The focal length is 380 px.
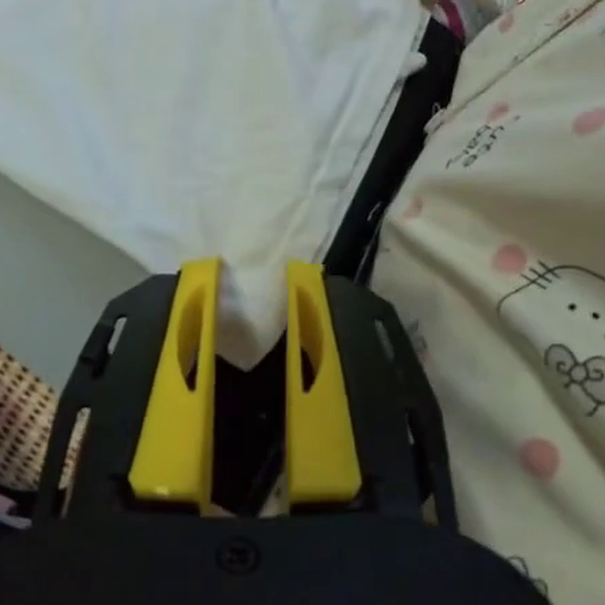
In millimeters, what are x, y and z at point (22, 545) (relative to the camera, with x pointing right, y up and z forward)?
(-42, -40, 43)

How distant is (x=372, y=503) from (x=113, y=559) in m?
0.04

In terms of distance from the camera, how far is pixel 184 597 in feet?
0.14

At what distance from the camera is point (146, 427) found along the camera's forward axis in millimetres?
71

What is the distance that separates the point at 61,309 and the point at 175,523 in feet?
0.56

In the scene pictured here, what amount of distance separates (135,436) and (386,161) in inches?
9.22

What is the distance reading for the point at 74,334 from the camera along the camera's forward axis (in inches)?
7.15

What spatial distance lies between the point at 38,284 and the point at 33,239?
26mm

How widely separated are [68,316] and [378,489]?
0.595 ft

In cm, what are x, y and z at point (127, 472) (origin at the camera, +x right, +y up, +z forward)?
(-3.2, -3.3, 6.3)

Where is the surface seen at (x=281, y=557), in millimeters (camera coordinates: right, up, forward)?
(-2, -38, 50)

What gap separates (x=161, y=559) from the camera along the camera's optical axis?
0.05 m

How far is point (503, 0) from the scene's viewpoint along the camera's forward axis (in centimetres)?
38.4

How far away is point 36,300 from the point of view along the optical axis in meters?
0.17

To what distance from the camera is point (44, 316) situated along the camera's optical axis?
176 millimetres

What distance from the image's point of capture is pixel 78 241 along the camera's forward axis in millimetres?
184

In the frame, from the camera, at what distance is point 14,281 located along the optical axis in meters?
0.17

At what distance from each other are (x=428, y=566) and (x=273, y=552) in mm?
24
